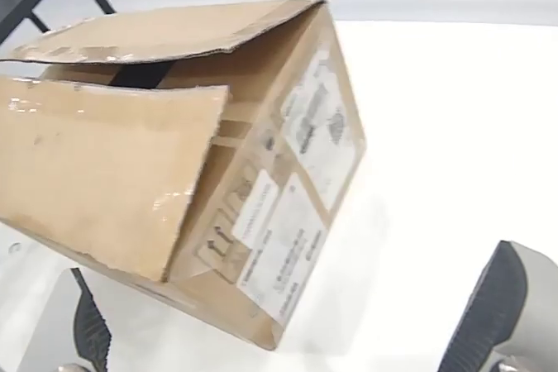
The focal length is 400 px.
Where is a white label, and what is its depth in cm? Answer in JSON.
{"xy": [284, 254], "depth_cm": 33.2}
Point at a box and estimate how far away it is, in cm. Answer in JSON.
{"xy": [185, 150], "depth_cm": 23.6}
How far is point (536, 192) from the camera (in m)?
0.34
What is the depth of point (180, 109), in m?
0.25
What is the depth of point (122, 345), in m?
0.41
